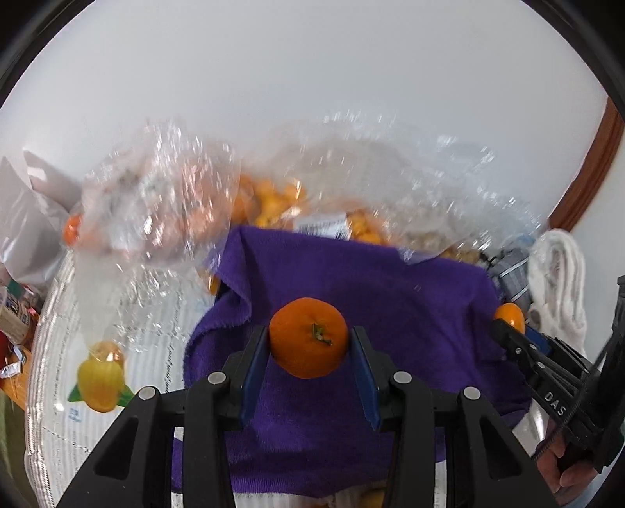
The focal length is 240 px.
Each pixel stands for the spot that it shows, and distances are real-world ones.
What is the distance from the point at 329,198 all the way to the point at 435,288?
0.16m

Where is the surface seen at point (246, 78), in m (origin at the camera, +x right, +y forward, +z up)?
(-0.069, 0.195, 0.212)

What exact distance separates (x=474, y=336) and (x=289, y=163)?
0.974 feet

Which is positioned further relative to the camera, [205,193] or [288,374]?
[205,193]

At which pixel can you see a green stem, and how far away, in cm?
[318, 335], 10.7 cm

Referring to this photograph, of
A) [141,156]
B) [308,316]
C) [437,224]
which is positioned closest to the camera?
[308,316]

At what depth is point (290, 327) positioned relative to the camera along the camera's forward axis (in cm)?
10.9

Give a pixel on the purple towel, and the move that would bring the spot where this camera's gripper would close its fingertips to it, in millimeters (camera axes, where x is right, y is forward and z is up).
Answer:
(391, 313), offset (84, 101, -8)

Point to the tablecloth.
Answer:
(98, 375)

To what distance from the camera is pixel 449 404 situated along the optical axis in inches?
2.56

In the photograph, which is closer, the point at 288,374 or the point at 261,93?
the point at 288,374

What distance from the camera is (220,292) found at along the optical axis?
17.2 centimetres

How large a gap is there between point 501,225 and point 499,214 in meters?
0.01

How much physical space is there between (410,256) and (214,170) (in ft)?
0.70

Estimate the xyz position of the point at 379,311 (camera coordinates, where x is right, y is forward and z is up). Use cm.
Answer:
(7.0, 22.9, -4.0)

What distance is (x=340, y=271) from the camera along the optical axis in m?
0.24

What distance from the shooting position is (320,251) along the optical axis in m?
0.23

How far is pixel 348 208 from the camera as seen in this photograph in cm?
25.3

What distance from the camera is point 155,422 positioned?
53mm

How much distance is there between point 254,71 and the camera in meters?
0.19
